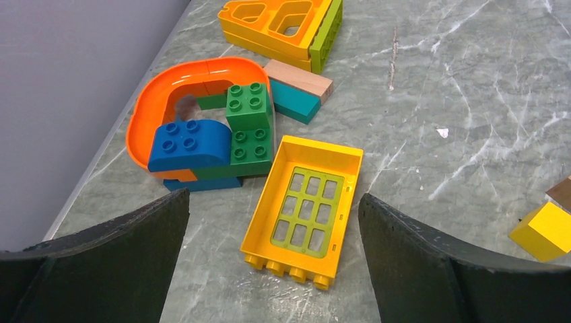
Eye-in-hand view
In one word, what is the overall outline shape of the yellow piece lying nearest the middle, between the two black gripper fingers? Rectangular
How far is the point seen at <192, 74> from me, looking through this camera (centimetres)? Looks like 29.4 cm.
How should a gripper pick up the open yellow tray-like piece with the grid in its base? Grip it gently by one of its raised side walls.
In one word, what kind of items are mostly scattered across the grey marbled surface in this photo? Toys
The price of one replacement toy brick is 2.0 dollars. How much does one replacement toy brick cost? One replacement toy brick costs 2.0 dollars.
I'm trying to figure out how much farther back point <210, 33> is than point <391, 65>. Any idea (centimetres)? 6.9 cm.
